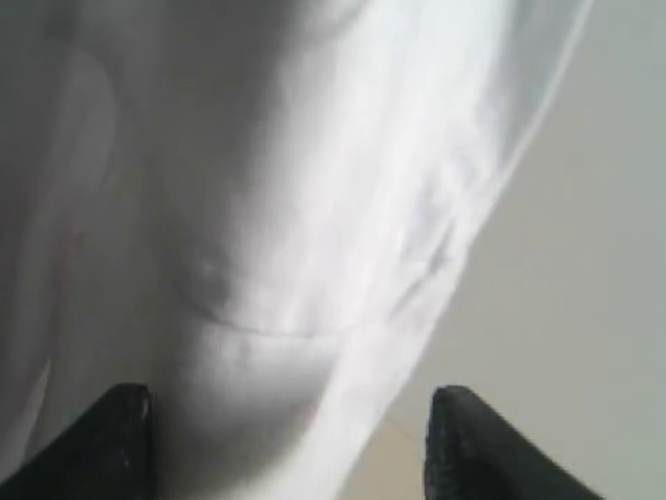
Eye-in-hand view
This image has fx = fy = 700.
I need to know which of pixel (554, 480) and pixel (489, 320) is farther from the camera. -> Pixel (489, 320).
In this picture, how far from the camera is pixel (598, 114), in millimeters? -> 548 millimetres.
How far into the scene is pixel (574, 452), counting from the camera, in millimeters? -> 658 millimetres.
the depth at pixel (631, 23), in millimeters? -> 516 millimetres.
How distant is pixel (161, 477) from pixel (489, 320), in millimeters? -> 551 millimetres.
